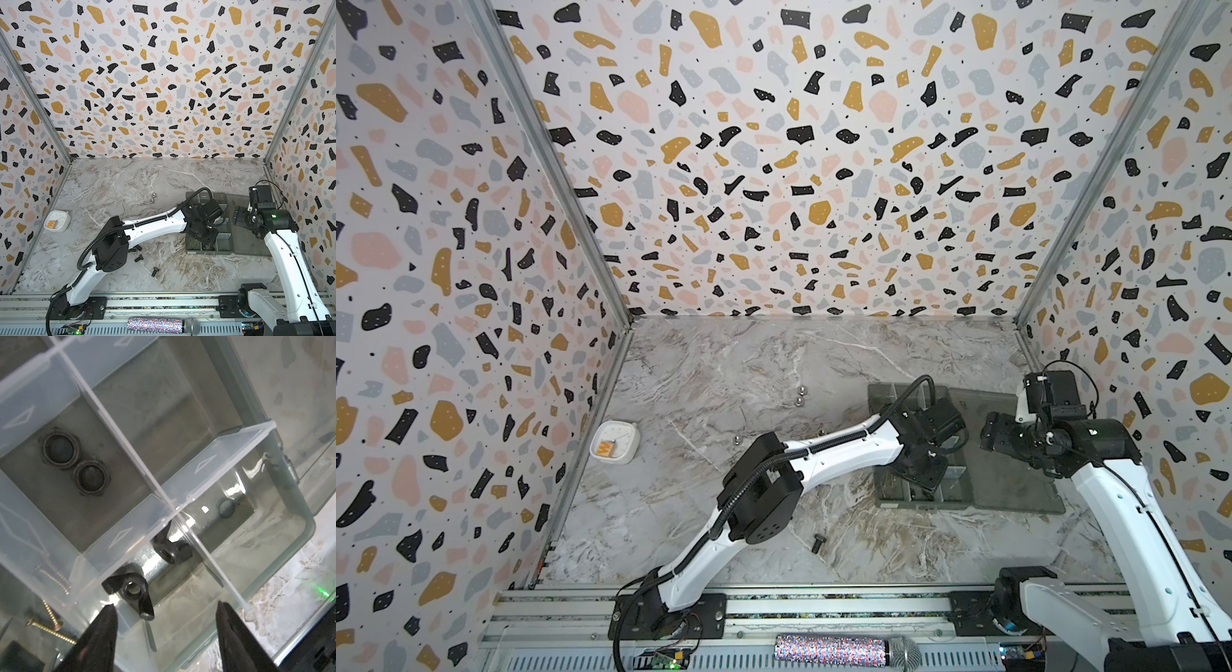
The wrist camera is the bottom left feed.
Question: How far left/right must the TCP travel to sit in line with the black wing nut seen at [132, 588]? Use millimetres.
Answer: Left: 24 millimetres

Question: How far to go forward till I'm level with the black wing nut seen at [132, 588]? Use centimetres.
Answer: Roughly 4.2 centimetres

